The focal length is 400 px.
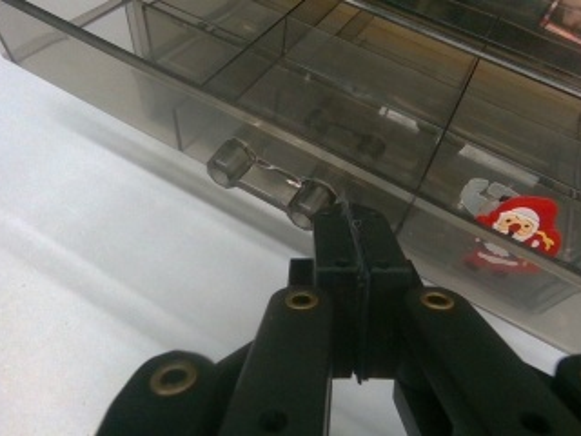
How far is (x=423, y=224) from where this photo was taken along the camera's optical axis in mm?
92

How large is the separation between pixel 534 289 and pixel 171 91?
0.346 ft

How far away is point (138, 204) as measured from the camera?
198 mm

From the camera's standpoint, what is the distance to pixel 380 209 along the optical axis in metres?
0.10

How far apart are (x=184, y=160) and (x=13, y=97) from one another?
108 millimetres

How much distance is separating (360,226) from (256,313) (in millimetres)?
95

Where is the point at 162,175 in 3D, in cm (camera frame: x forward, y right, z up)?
(21.0, -6.7, 2.2)

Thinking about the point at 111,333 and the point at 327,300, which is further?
the point at 111,333

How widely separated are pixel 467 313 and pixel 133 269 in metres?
0.15

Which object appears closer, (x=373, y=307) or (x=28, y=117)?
(x=373, y=307)

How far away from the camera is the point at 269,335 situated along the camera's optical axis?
64 millimetres

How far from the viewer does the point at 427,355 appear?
0.06m

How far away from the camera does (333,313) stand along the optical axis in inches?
2.80

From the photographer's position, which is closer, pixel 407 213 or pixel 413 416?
pixel 413 416

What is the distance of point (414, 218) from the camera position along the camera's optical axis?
0.303 feet

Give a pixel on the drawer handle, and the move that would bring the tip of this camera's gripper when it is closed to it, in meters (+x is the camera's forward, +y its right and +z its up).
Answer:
(273,182), offset (0.006, -0.018, 0.019)

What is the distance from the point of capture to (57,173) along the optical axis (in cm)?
20.3

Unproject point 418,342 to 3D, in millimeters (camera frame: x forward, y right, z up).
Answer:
(65, 22, -21)
